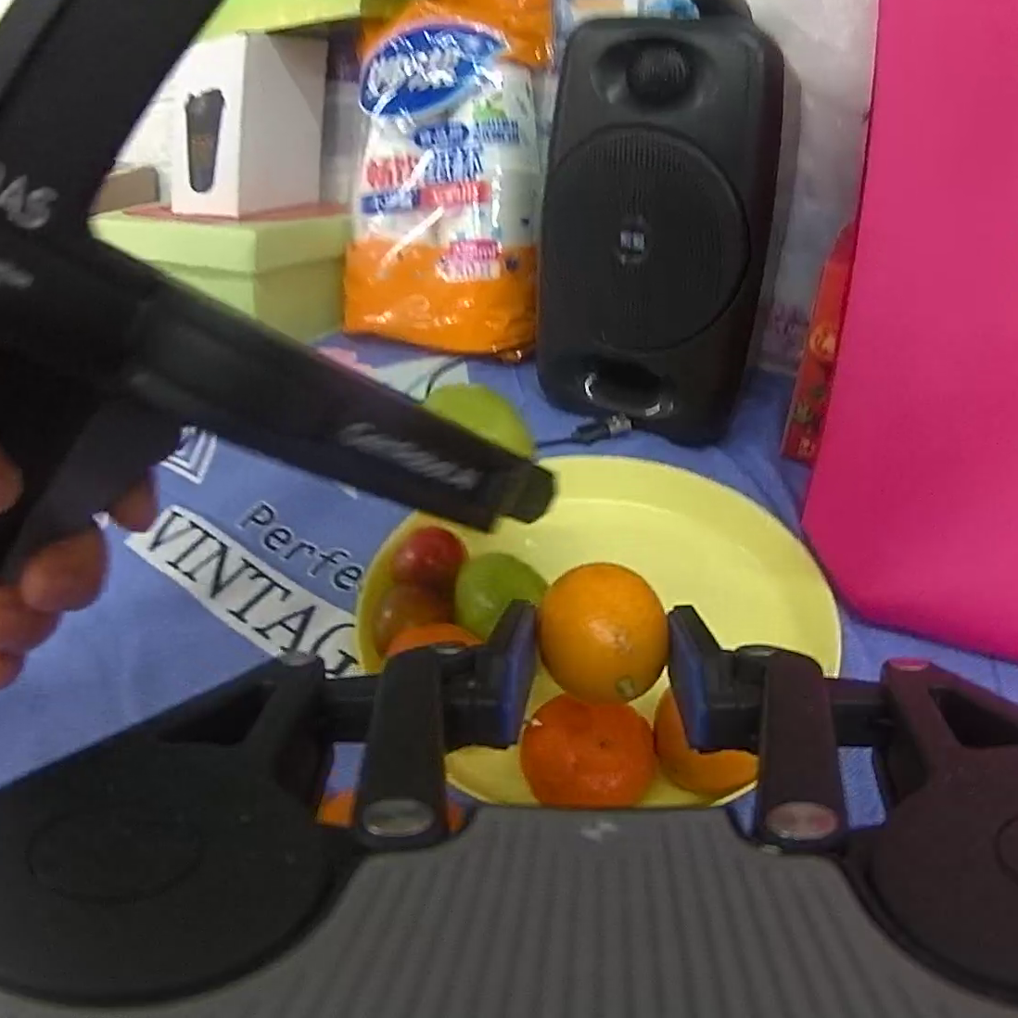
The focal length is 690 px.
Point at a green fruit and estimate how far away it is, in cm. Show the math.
Pixel: (489, 582)
Opposite edges: (455, 613), (528, 565)
Size in the image = √((528 − 455)² + (613 − 565)²) = 87 px
Actual size ≈ 3.2 cm
Depth = focal length × actual size ÷ size in the image = 690 × 3.2 ÷ 87 = 25.4 cm
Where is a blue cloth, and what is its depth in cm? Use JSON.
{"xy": [253, 561], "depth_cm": 28.5}
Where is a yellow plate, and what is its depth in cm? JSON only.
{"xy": [711, 553], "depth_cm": 30.9}
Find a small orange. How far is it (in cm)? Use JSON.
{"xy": [717, 774], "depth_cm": 19.4}
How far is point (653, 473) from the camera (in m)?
0.331
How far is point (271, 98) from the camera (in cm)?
45.3
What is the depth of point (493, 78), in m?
0.415
